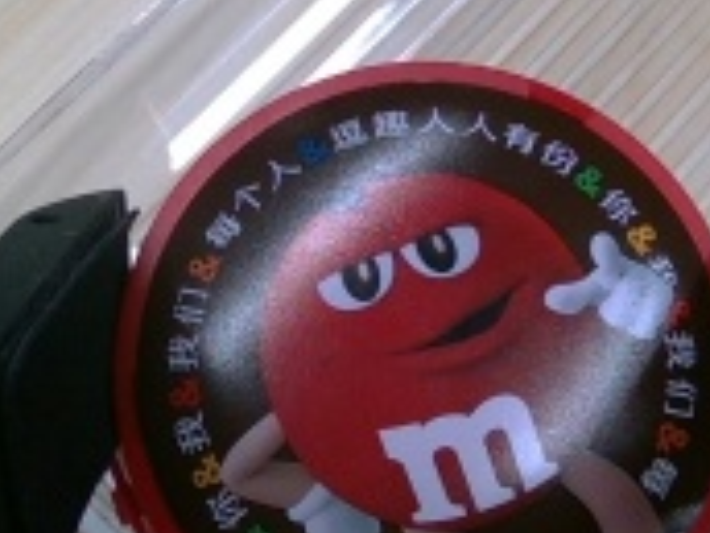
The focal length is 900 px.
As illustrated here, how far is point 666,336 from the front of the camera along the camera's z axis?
0.084 m

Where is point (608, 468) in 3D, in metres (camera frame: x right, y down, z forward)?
(0.023, 0.018, 0.080)

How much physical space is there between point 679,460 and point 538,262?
22mm

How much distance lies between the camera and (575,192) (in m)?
0.086

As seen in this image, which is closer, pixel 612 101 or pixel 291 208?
pixel 291 208

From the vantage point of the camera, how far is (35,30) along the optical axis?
27.4 centimetres

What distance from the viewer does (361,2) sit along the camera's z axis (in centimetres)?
27.3

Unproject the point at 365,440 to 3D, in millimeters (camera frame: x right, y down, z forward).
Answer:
(1, 16, 81)

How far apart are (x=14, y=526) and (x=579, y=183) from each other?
5.8 centimetres

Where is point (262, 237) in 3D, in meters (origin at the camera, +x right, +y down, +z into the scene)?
(-0.009, -0.003, 0.087)

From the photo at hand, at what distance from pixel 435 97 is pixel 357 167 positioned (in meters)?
0.011

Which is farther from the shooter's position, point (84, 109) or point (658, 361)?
point (84, 109)

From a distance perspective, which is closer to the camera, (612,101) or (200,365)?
(200,365)

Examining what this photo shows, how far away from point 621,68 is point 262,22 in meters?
0.109

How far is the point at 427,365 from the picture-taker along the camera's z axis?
8.2 centimetres

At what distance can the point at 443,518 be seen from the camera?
79mm

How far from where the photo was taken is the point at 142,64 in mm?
270

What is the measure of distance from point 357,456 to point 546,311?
0.022m

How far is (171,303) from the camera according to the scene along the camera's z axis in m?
0.087

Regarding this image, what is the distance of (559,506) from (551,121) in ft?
0.119

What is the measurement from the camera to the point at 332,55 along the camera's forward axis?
0.269 m
